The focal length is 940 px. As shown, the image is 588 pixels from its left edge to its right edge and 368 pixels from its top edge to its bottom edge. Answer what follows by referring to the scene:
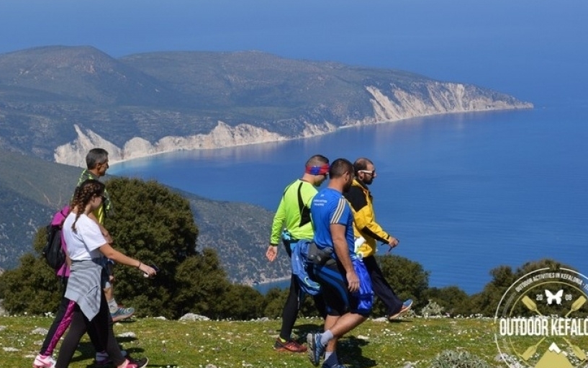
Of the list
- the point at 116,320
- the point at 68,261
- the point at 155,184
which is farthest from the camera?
the point at 155,184

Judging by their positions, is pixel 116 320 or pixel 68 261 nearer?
pixel 68 261

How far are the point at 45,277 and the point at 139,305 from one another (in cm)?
331

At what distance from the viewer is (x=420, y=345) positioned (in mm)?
12929

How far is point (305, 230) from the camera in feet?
39.1

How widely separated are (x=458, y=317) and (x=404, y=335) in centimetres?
393

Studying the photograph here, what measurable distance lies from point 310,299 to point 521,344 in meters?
20.6

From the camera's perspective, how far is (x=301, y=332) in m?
13.8

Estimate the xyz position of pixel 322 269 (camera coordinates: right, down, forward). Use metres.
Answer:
(0.32, 0.95, 10.47)

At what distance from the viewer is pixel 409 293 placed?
38378 millimetres

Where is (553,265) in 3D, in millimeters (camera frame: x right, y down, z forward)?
(7715, 2415, 28070)

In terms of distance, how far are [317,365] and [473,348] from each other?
255 centimetres

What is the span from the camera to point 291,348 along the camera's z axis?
12187mm

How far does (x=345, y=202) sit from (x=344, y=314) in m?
1.36

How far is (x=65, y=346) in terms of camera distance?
1008cm

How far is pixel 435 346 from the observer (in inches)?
508

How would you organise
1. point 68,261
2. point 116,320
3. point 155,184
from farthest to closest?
point 155,184 → point 116,320 → point 68,261

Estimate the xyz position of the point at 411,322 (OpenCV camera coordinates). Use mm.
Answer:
(1935, 2291, 15578)

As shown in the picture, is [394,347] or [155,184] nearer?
[394,347]

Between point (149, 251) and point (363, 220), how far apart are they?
62.3 ft

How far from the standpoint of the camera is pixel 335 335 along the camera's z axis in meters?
10.6

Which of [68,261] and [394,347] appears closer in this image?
[68,261]

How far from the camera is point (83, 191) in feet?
32.7
